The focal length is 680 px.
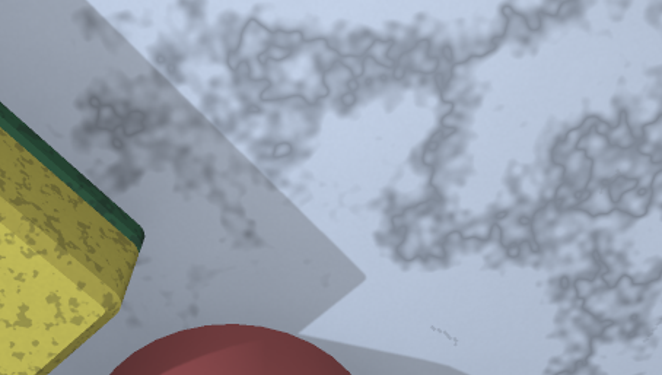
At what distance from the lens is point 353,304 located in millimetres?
134

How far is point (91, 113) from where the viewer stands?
11.5cm

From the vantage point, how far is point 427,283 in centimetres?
13.4

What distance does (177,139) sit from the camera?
11.8cm

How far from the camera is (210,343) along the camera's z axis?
5.03 inches

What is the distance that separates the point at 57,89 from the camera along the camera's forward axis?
0.369 feet

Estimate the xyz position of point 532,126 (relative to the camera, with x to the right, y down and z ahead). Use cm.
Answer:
(3.5, -1.1, 12.3)

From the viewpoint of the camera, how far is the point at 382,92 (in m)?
0.118

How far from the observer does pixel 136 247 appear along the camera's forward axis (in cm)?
11.6

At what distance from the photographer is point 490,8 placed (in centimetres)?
11.4
